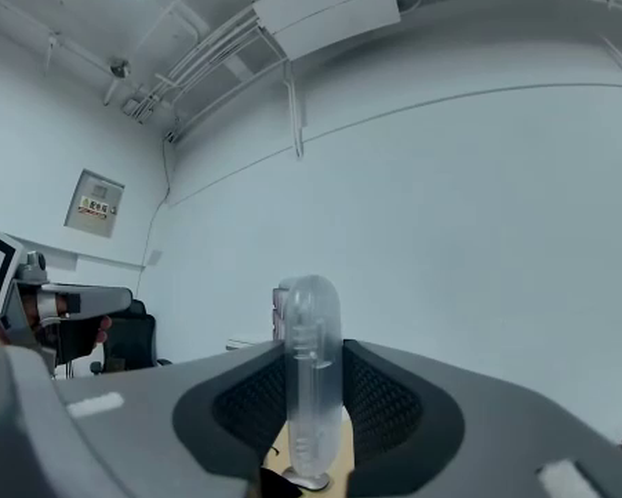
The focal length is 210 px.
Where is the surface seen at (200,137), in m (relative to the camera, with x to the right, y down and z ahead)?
(-1.176, -1.164, 1.910)

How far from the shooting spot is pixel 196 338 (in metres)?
1.32

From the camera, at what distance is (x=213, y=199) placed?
1.54 metres

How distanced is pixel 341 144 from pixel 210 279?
119.7cm

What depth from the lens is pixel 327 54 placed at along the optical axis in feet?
4.41

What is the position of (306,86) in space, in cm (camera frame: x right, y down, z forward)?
(-4.7, -124.0, 134.5)

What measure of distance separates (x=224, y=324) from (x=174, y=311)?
0.66 m

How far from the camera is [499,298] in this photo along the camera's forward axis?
0.58 m

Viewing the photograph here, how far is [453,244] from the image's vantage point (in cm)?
70.7

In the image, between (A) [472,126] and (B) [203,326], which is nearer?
(A) [472,126]

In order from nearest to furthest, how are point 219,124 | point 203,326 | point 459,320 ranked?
point 459,320 → point 203,326 → point 219,124

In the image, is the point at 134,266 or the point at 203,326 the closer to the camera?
the point at 203,326

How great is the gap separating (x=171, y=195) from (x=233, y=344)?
1.92m

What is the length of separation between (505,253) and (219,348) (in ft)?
5.07

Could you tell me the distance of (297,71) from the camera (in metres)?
1.44

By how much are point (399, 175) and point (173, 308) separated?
1.88 metres

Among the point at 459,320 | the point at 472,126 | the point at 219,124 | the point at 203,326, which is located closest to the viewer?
the point at 459,320

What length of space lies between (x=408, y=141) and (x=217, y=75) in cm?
192.2

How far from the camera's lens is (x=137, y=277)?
171.1 cm

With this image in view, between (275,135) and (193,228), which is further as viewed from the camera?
(193,228)

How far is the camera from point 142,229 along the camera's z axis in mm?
1793

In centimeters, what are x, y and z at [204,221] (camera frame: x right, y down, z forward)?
(-83.1, -21.1, 153.7)

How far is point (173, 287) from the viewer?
1596mm
